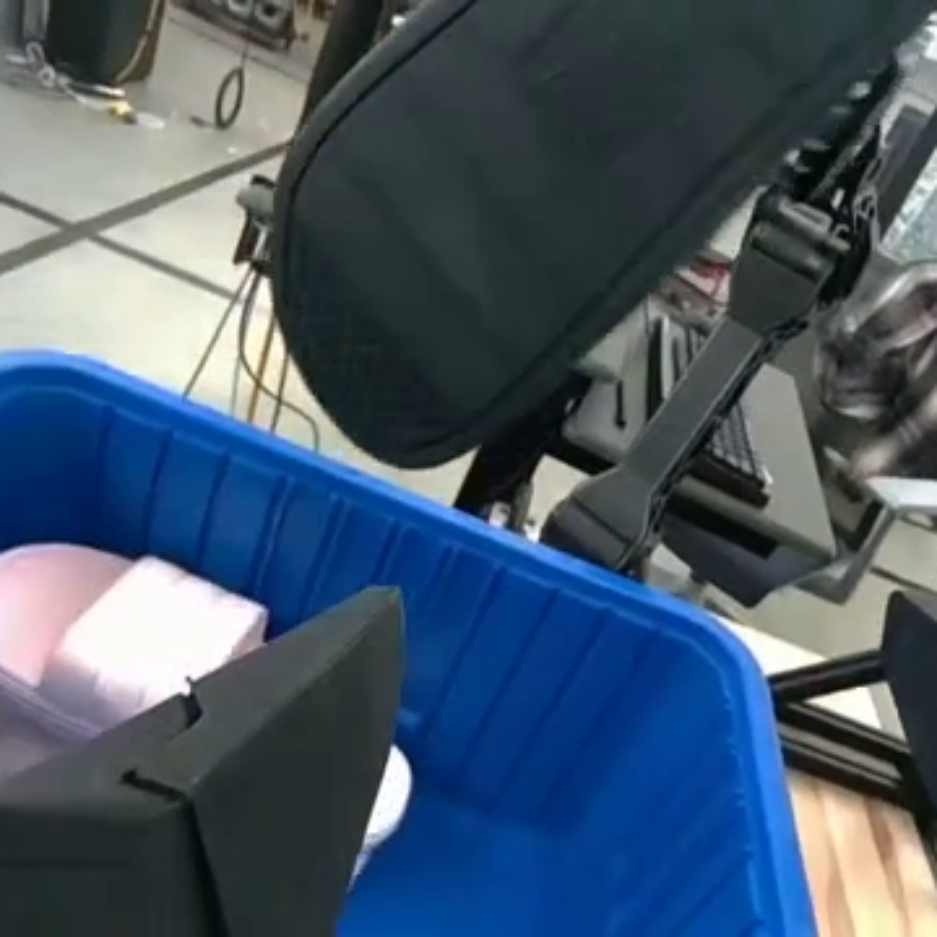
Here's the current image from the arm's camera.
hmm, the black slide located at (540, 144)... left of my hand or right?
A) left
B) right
A) left

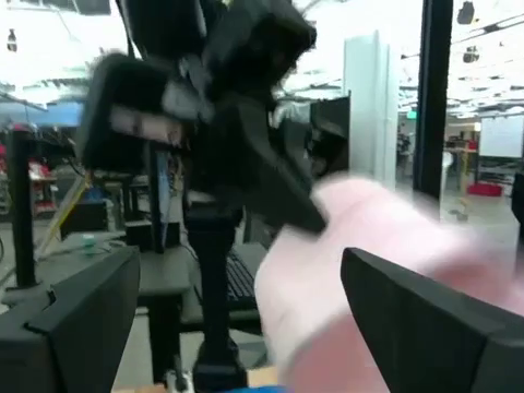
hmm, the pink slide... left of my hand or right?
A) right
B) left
A) right

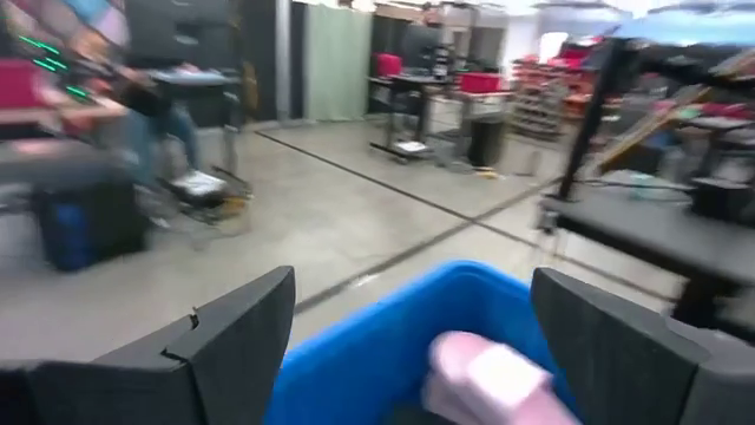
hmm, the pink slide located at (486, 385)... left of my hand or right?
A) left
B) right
B) right

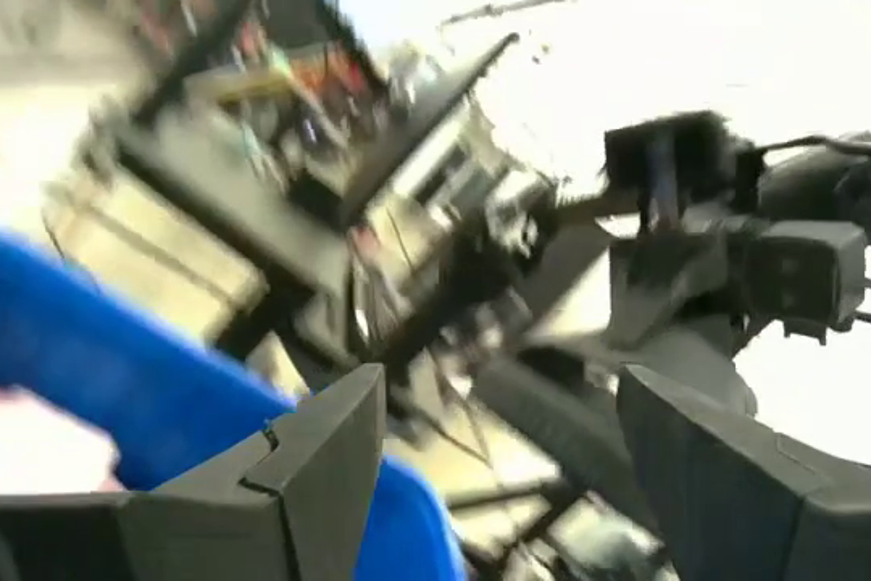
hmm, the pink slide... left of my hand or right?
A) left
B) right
A) left

